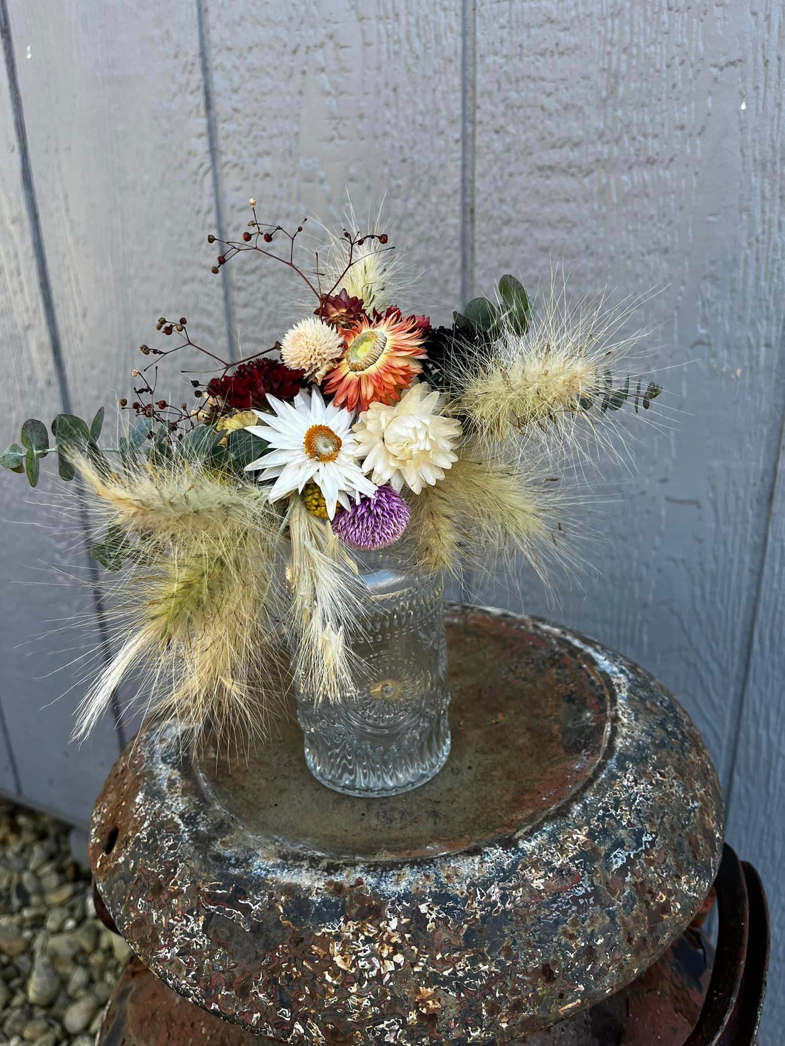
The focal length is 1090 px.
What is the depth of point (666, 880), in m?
0.506
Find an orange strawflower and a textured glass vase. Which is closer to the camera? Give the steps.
Orange strawflower: pixel (378, 360), depth ≈ 47.1 cm
Textured glass vase: pixel (387, 689), depth ≈ 55.4 cm
Comparison: 47.1 < 55.4
Closer to the camera: orange strawflower
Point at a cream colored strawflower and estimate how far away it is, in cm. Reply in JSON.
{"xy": [407, 441], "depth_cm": 46.5}
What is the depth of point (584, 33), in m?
0.666
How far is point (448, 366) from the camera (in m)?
0.503
